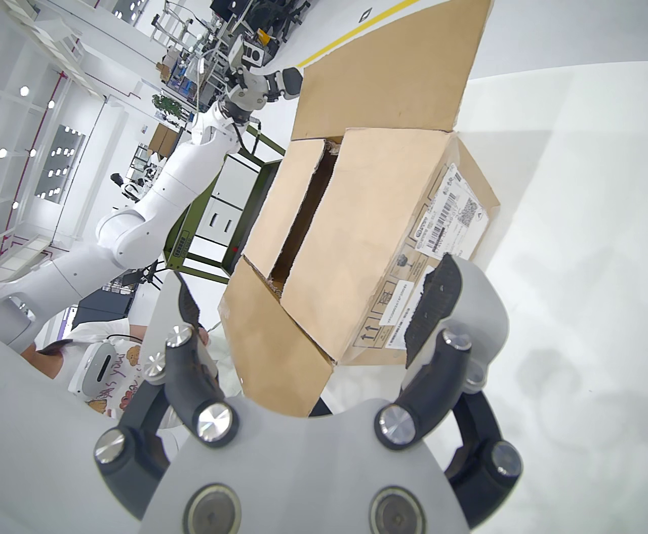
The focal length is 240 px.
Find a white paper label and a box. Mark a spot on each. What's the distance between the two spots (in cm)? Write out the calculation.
White paper label: pixel (397, 303), depth ≈ 24.5 cm
Box: pixel (376, 188), depth ≈ 24.0 cm
Gap across the image ≈ 11.8 cm
Depth gap = 24.5 − 24.0 = 0.5 cm
Total distance = √(gap across the image² + depth gap²) = √(11.8² + 0.5²) = 11.8 cm
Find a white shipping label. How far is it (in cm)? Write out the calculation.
Position in the image: (453, 225)
Opposite edges: (435, 257), (471, 189)
Size in pixels = √((471 − 435)² + (257 − 189)²) = 77 px
True size ≈ 8.3 cm
Depth = focal length × true size ÷ size in pixels = 240 × 8.3 ÷ 77 = 25.9 cm
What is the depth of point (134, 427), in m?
0.06
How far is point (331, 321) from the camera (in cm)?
24.3
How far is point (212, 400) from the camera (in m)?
0.06
